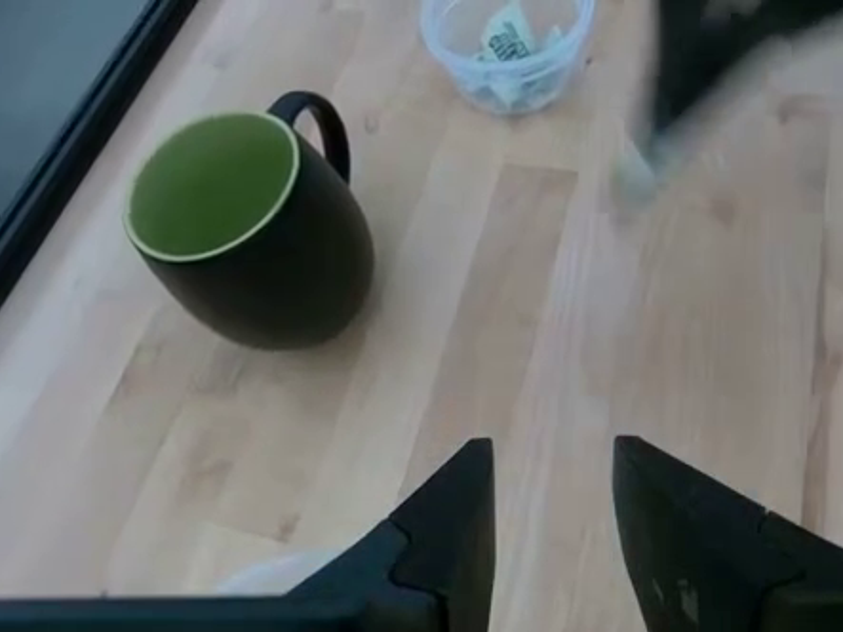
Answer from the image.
1. to reach the mug do the jaws go right?
no
2. Based on the hand-eye camera, up or down to aim at the mug?
The answer is up.
3. Would the mug remain out ahead of the end effector after it moves 0.09 meters forward?
yes
